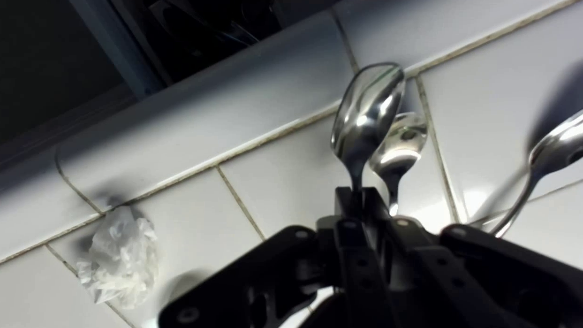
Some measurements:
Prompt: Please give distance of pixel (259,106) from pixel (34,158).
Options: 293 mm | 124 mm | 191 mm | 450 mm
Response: 124 mm

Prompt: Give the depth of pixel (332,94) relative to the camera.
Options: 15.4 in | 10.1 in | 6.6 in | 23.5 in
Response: 6.6 in

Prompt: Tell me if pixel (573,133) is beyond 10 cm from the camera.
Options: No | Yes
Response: Yes

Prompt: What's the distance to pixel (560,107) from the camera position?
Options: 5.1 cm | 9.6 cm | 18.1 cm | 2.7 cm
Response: 18.1 cm

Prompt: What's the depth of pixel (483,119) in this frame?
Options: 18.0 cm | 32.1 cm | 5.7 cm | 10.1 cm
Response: 18.0 cm

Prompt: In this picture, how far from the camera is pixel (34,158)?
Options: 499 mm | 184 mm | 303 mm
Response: 184 mm

